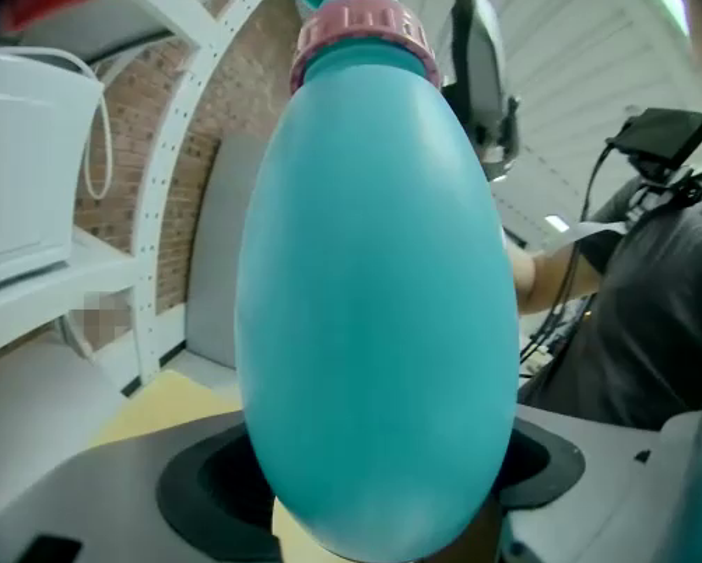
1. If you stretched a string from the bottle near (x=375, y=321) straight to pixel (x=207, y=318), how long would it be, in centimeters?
Looks like 163.0 centimeters.
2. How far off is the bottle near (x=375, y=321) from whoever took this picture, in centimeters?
I'd estimate 4.3 centimeters.
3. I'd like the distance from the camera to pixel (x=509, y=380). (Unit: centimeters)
It's about 4.7 centimeters away.
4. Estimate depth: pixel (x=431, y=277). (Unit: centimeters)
Its depth is about 4.3 centimeters.
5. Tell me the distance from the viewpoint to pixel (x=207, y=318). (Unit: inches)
Roughly 51.8 inches from the viewpoint.
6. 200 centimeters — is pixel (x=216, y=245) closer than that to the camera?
Yes
